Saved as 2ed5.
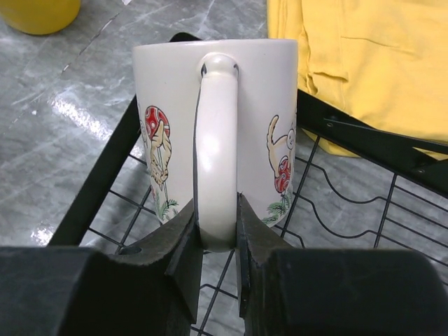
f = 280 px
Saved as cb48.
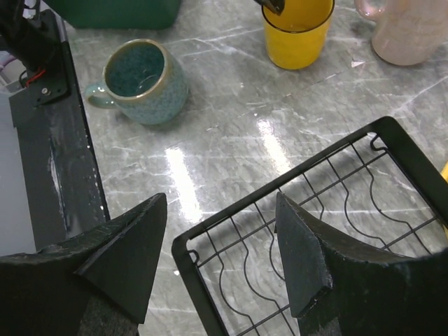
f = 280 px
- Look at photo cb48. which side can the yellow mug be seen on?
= right
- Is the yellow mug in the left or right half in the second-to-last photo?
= left
